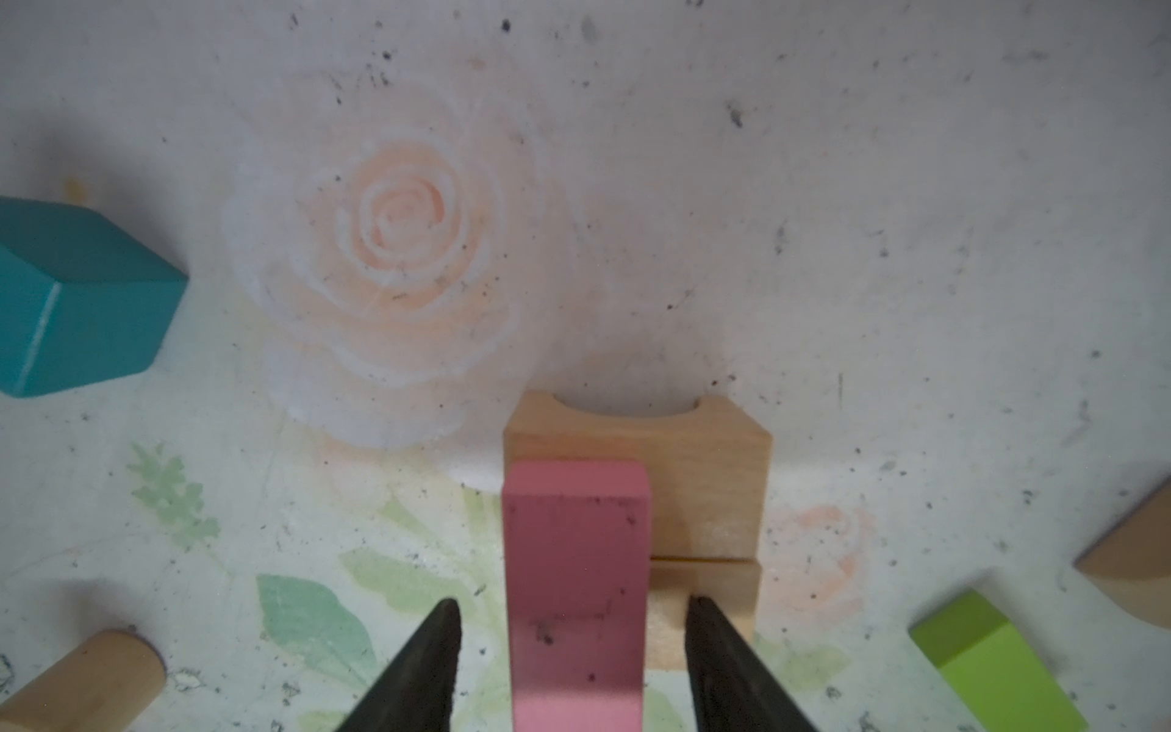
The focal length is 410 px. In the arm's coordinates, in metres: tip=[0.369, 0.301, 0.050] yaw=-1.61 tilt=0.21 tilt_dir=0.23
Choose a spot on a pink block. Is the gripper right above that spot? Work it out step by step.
Pink block: at (577, 571)
Spot straight below the gripper: (569, 623)
Offset right in the picture ≈ 0.002 m
Offset up in the picture ≈ 0.020 m
Picture right, in the arm's axes = (cos(yaw), sin(yaw)) = (cos(-1.61), sin(-1.61)) = (-0.039, -0.999)
Picture up, in the arm's axes = (-sin(yaw), cos(yaw)) = (0.999, -0.039)
Move = offset right × picture right + offset up × picture up = 0.002 × (-0.039, -0.999) + 0.020 × (0.999, -0.039) = (0.020, -0.003) m
Target = tip + move = (0.369, 0.301) + (0.020, -0.003) = (0.389, 0.298) m
Distance to move = √(0.020² + (-0.003)²) = 0.02022 m
Lined up (within 0.02 m)? 0.02022 ≥ 0.02, so no
